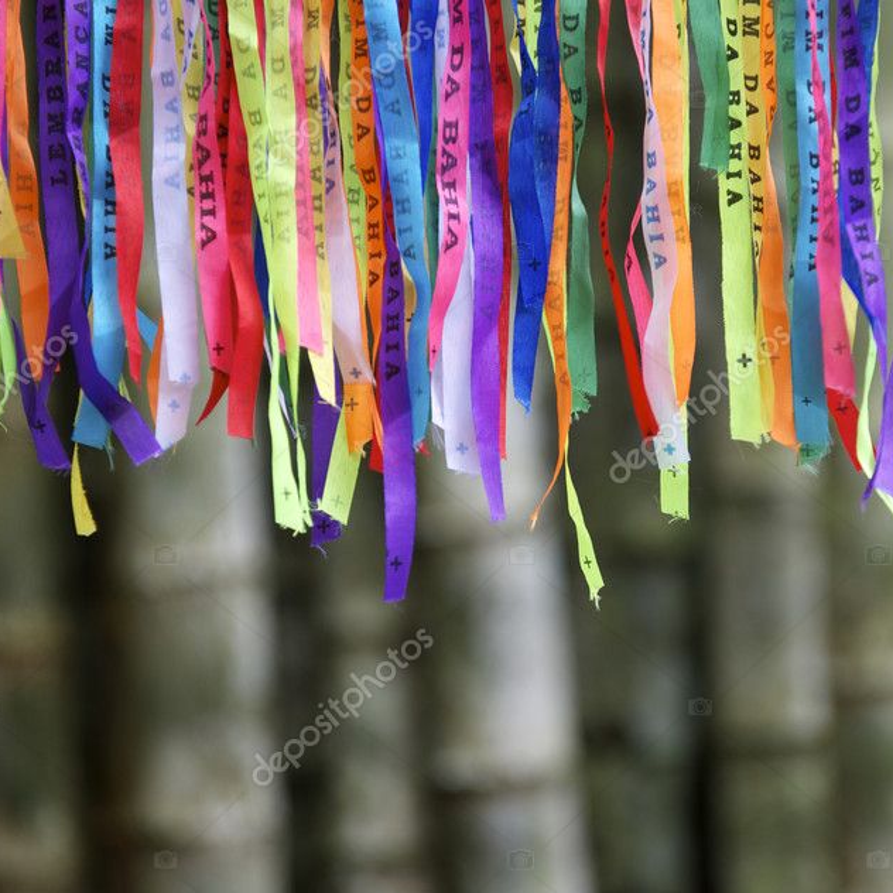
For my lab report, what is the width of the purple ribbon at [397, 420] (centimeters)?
0.8 centimeters

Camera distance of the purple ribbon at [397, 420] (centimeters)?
59.7 centimeters

